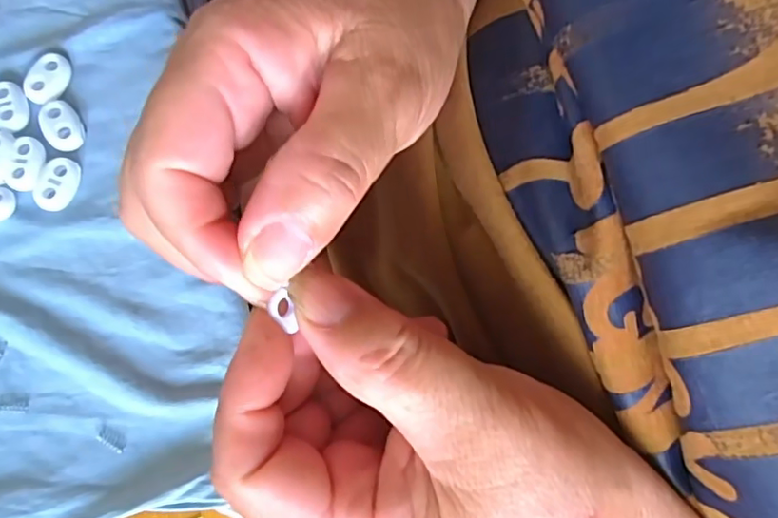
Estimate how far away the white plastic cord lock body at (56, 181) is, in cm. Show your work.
Edge pixels: (70, 159), (44, 210)
Physical span: about 2.3 cm
Span in pixels = sqrt((70 - 44)^2 + (210 - 159)^2) = 57 px
Focal length: about 580 px
Depth = focal length * physical span / span in pixels = 580 * 2.3 / 57 = 23.4 cm
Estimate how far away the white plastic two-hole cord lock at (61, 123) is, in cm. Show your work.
Edge pixels: (61, 100), (61, 151)
Physical span: about 2.1 cm
Span in pixels = 151 - 100 = 51 px
Depth = focal length * physical span / span in pixels = 580 * 2.1 / 51 = 23.9 cm
